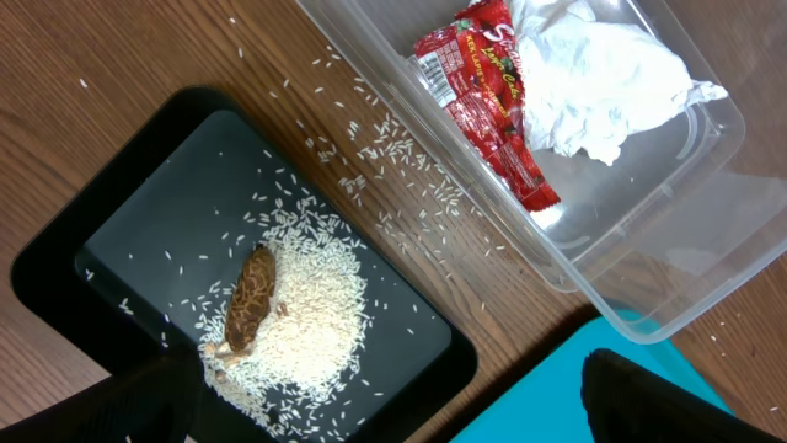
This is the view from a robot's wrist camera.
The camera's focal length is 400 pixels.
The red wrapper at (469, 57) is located twenty-one centimetres from the end effector's fingertips.
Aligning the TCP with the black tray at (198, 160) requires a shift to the left.
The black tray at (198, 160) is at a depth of twenty-eight centimetres.
